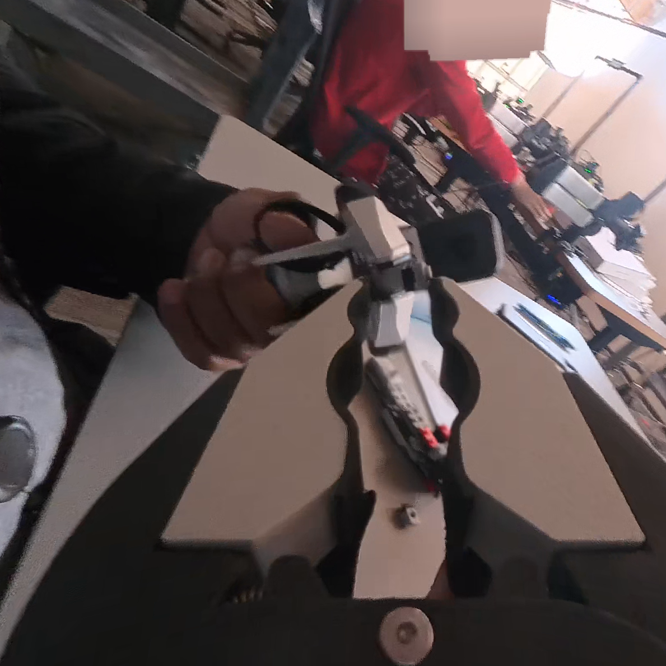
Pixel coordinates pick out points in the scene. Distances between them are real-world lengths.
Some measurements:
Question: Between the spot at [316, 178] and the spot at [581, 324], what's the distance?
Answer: Around 4.563m, point to point.

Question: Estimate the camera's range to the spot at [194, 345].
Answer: Depth: 0.242m.

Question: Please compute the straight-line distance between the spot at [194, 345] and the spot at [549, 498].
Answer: ~0.203m

